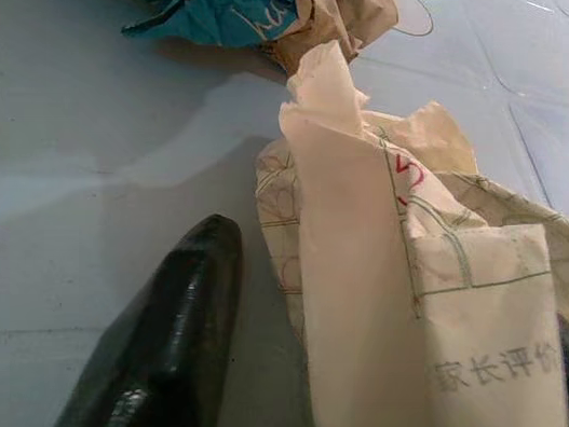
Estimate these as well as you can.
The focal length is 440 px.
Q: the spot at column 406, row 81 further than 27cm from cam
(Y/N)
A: N
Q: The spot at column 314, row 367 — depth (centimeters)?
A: 7.4cm
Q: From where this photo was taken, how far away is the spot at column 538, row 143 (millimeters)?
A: 189mm
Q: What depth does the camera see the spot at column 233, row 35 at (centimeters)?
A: 11.7cm
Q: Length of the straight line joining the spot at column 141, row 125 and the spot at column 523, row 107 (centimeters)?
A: 17.6cm
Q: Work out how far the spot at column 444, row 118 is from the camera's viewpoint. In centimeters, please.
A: 12.5cm
